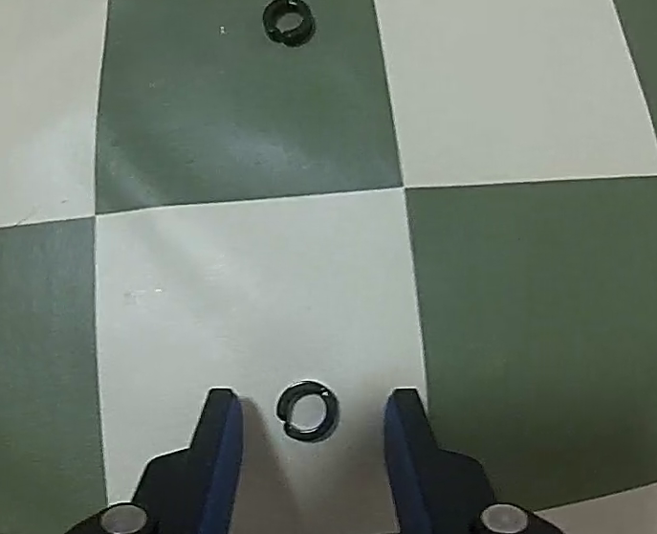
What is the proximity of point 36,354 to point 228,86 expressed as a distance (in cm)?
8.3

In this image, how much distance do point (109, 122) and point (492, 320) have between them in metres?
0.108

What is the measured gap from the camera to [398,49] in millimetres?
149

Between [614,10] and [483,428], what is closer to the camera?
[483,428]

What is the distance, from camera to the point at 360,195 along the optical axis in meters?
0.141

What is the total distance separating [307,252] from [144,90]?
61 mm

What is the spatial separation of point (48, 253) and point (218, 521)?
85 millimetres

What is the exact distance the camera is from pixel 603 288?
5.40 inches

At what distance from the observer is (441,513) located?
0.080 m

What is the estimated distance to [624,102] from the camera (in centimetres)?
14.7

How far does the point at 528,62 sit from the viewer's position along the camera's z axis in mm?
149

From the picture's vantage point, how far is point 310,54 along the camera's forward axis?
0.148m

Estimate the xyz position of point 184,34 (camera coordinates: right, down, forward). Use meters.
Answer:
(-0.039, -0.063, 0.149)

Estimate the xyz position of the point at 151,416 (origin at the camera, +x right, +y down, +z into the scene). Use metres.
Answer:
(-0.041, 0.035, 0.130)

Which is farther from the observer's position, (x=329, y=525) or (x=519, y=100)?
(x=519, y=100)

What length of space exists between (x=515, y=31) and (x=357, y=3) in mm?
45

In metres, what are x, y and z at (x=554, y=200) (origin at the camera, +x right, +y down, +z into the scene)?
(0.057, -0.017, 0.141)

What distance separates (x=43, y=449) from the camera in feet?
0.418

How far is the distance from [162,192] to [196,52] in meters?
0.040

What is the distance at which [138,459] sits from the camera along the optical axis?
0.128 metres
